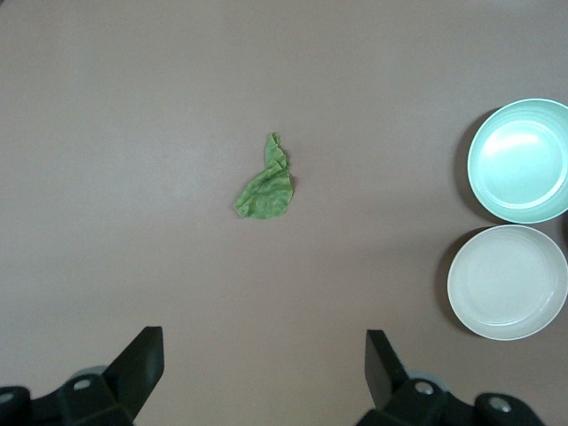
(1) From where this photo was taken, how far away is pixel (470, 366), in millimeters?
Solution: That's 609 millimeters.
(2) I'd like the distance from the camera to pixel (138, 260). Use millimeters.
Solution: Approximately 611 millimeters.
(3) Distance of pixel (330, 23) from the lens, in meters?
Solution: Close to 0.559 meters.
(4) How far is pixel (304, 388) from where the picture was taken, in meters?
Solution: 0.624 meters, roughly.
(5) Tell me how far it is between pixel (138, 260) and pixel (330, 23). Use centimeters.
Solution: Estimated: 52.1 centimeters.
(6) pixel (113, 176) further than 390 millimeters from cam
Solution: Yes
